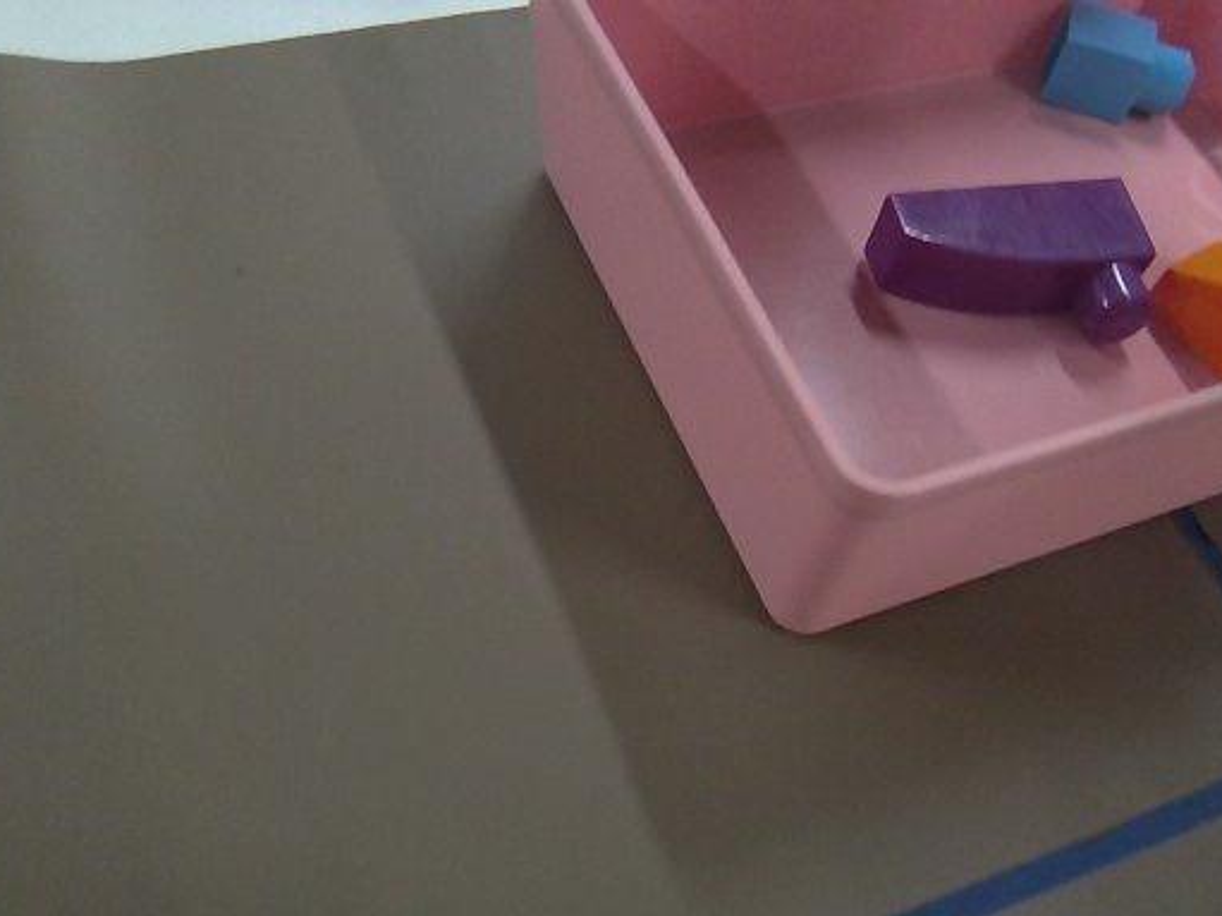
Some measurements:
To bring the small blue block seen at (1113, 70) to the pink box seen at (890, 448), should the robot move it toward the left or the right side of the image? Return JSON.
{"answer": "left"}

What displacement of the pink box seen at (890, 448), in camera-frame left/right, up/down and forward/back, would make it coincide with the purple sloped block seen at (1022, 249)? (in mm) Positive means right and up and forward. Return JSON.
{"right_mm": 48, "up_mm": 71, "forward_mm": 8}

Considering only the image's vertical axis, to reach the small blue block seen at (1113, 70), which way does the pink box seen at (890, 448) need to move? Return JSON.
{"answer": "up"}

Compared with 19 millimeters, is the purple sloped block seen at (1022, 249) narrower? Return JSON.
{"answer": false}

